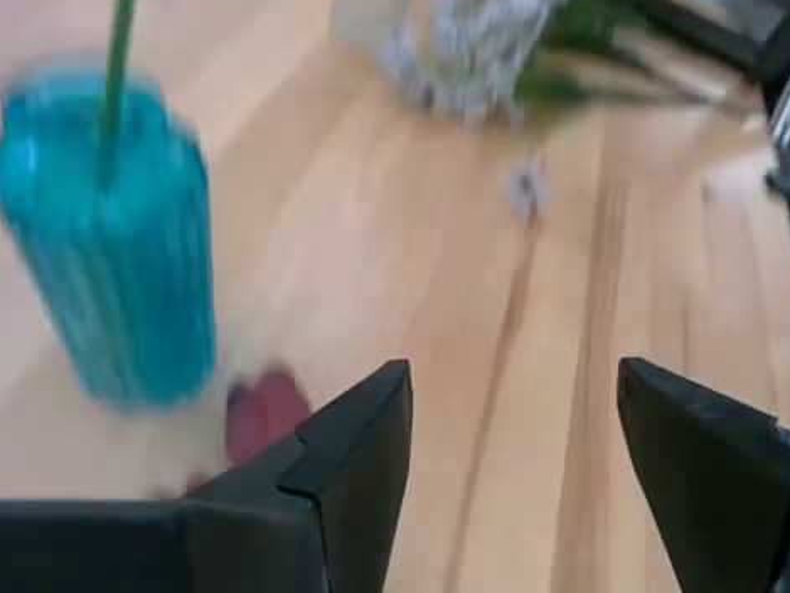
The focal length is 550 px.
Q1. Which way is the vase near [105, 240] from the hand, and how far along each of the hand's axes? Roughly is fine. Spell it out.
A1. Four inches to the left / one inch up / two inches forward

